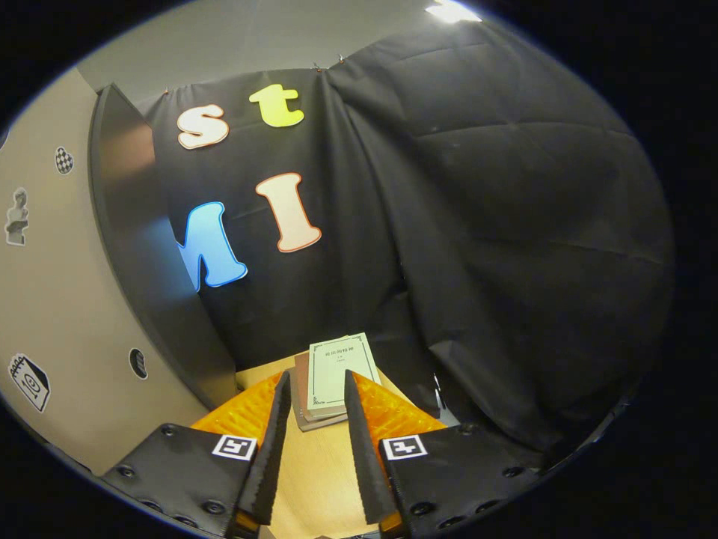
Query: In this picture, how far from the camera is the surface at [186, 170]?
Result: The camera sees the surface at [186, 170] at a depth of 582 mm.
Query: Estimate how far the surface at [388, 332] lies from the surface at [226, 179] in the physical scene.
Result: Going straight from the surface at [226, 179] to the surface at [388, 332] covers 901 mm.
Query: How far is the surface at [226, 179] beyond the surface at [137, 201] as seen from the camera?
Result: Behind the surface at [137, 201], at a greater camera distance, sits the surface at [226, 179], by 386 mm.
